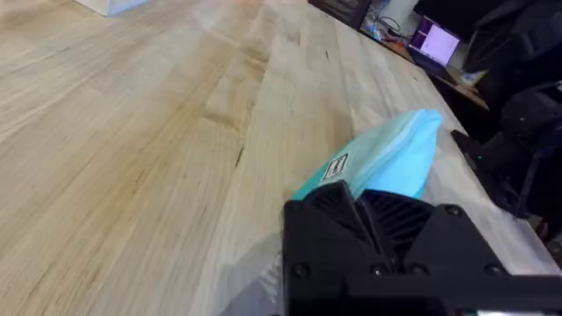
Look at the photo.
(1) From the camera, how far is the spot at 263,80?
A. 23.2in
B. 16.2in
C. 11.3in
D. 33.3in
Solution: B
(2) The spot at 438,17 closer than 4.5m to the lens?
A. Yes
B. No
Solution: A
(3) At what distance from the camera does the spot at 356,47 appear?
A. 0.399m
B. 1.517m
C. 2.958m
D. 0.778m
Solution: D
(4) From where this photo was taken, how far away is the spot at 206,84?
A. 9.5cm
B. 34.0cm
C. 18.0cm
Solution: B
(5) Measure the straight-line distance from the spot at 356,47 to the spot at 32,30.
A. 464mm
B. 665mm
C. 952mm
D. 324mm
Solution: B
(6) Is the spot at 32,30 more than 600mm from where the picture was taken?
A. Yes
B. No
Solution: B
